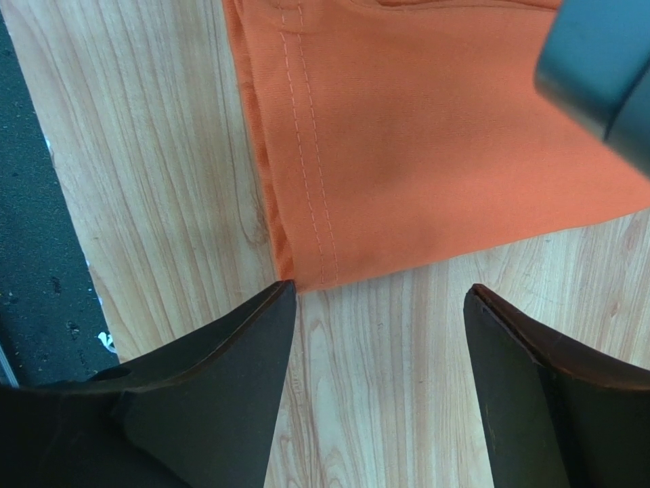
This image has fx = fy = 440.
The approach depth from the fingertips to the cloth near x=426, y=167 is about 45 mm.
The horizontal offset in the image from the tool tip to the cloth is 18 mm to the right.
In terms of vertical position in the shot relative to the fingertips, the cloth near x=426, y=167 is further up.
